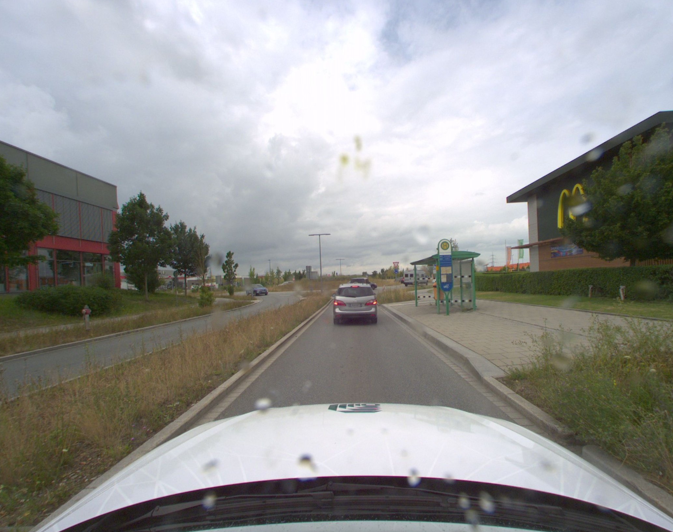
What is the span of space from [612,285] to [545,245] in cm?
1667

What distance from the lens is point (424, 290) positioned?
122ft

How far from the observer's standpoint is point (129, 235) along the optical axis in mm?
26513

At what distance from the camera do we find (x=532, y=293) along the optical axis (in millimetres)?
19501

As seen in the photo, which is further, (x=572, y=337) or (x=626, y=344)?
(x=572, y=337)

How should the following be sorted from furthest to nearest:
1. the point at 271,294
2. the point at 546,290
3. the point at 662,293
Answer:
the point at 271,294, the point at 546,290, the point at 662,293

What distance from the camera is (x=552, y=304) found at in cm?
1231

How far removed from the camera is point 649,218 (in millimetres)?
11346

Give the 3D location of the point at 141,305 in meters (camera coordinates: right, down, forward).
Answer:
(-15.23, 3.12, 25.43)

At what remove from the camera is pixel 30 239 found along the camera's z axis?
633 inches

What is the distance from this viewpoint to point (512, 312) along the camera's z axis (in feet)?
37.6

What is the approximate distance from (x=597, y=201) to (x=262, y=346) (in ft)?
48.7

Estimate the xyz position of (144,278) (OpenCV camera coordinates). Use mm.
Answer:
(-16530, 1113, 28253)

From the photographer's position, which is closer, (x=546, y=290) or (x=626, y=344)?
(x=626, y=344)

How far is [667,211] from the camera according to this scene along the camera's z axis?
11.5 m

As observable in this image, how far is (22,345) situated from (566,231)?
820 inches

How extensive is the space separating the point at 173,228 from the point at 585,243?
35.6 metres

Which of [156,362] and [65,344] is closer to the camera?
[156,362]

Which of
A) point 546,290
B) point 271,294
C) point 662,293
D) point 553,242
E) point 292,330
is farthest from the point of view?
point 271,294

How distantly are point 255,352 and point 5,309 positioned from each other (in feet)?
65.8

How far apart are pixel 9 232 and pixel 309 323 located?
15.1 metres

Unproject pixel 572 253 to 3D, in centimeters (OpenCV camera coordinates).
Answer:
(1873, -95, 2439)

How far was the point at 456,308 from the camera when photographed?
538 inches
